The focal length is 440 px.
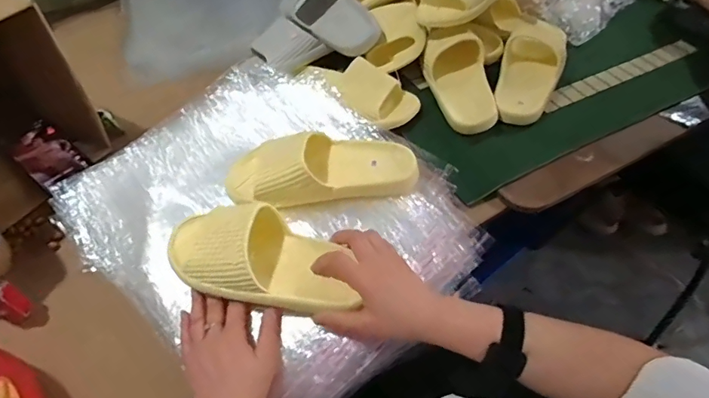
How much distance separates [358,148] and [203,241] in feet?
0.820

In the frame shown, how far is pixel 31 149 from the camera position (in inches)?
26.43

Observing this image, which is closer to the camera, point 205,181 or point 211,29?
point 205,181

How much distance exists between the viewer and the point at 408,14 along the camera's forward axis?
777 mm

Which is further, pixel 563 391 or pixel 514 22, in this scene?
pixel 514 22

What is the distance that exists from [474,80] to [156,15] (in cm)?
68.9

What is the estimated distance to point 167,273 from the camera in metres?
0.541

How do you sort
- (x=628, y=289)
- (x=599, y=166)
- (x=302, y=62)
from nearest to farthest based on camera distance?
(x=599, y=166) → (x=302, y=62) → (x=628, y=289)

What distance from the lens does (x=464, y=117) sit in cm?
69.8

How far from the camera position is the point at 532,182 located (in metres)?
0.652

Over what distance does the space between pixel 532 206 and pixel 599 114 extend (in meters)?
0.297

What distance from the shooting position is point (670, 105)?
806mm

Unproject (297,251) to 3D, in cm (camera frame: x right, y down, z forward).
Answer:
(-6.8, 6.3, 52.6)

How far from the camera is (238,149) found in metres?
0.647

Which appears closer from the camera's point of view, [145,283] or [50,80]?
[145,283]

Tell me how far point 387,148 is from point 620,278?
1251 millimetres

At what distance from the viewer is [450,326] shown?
0.454 m

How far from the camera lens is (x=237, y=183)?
0.584 metres

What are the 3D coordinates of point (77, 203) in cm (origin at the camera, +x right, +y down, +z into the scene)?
(-35.4, 0.5, 56.1)

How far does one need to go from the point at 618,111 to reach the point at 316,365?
0.701m

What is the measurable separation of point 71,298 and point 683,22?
1.304 meters

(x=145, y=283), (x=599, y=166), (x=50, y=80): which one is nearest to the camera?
(x=145, y=283)

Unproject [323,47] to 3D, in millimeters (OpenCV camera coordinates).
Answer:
(-57, -279, 806)
